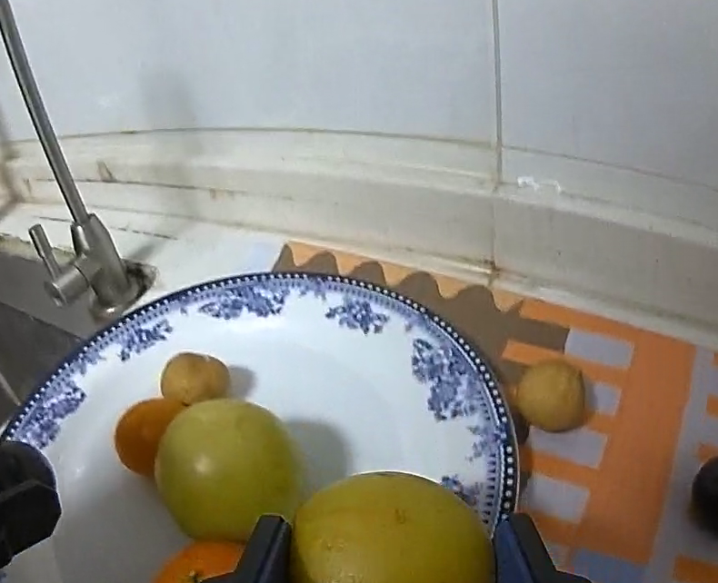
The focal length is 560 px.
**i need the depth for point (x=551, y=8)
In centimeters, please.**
19.9

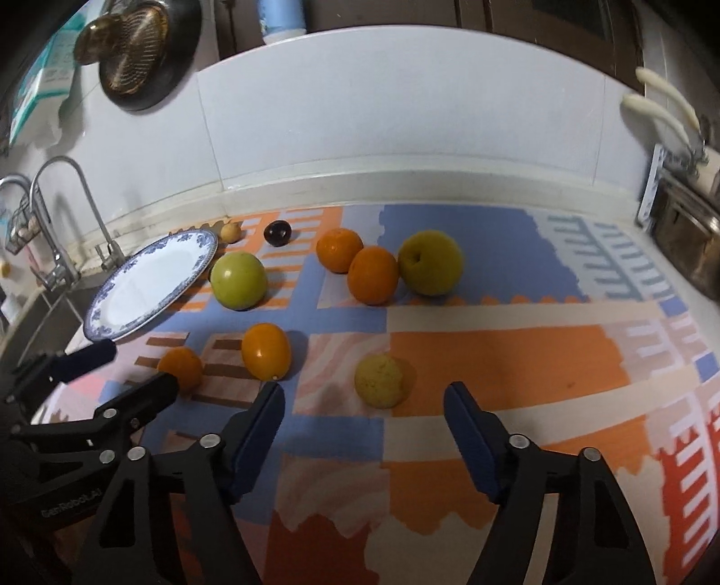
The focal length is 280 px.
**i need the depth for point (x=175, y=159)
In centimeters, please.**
31.4

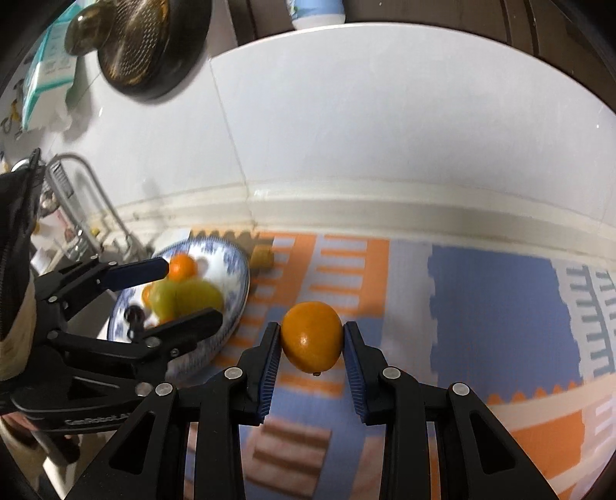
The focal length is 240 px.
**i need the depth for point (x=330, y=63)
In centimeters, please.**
16.9

